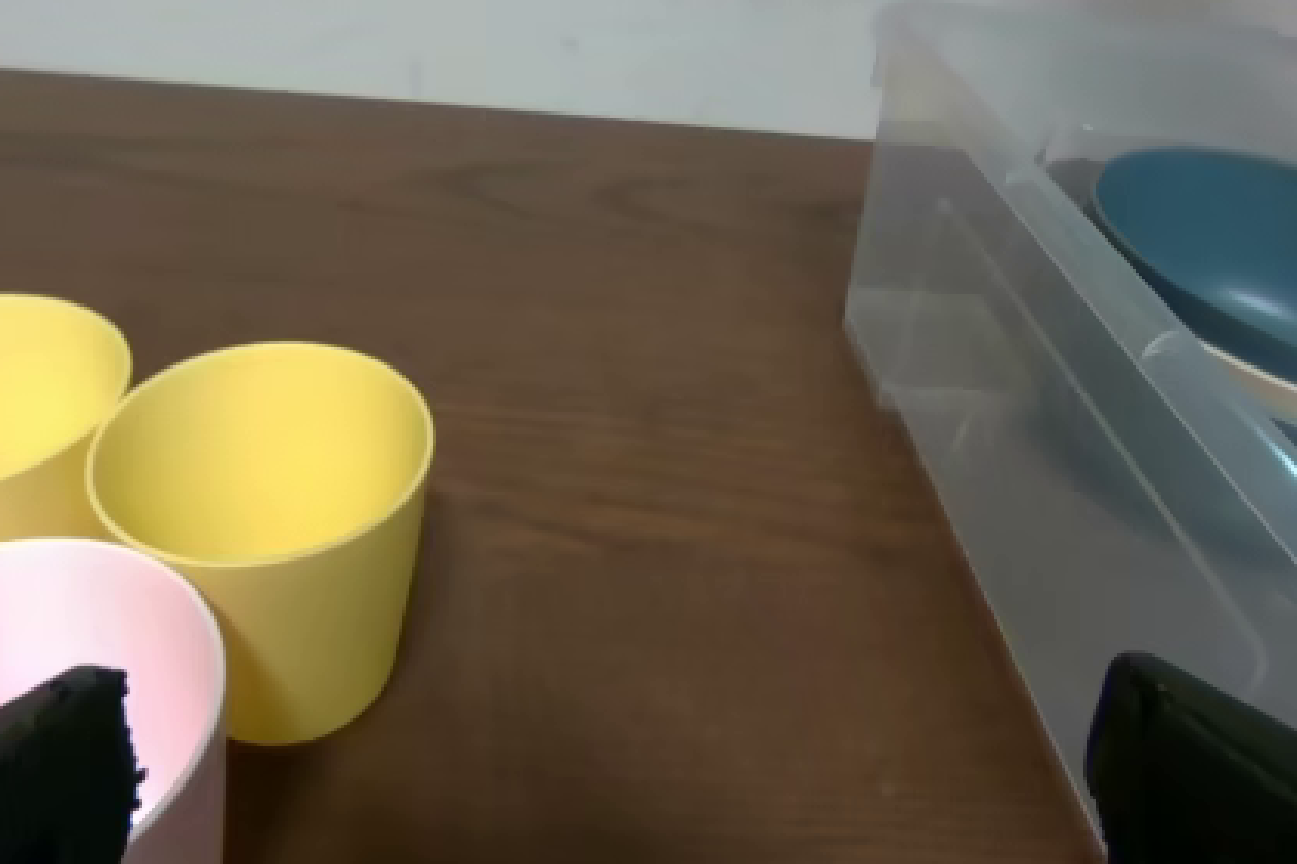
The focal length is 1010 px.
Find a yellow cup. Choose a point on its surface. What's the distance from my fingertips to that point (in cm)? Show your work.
Where the fingertips would meet: pixel (582, 714), depth: about 9.5 cm
Yellow cup: pixel (264, 450), depth: about 27.4 cm
Forward = object depth - fingertip depth = 27.4 - 9.5 = 17.9 cm
Right of the fingertips: about -8.9 cm
Down from the fingertips: about -0.9 cm
Total distance = sqrt(forward^2 + right^2 + down^2) = sqrt(17.9^2 + (-8.9)^2 + (-0.9)^2) = 20.0 cm
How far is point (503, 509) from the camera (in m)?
0.342
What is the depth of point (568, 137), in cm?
58.2
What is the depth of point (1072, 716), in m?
0.086
